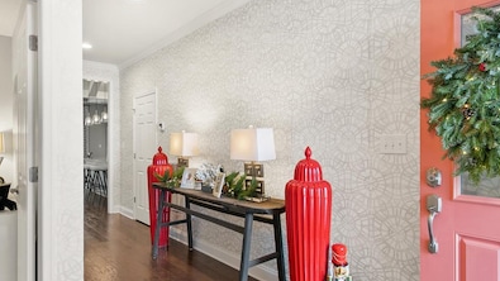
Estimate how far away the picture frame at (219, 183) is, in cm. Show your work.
Edges: (221, 171), (215, 197)
True span ≈ 23.0 cm
Span in the image = √((221 − 215)² + (197 − 171)²) = 27 px
Focal length ≈ 320 px
Depth = focal length × true span ÷ span in the image = 320 × 23.0 ÷ 27 = 272.6 cm
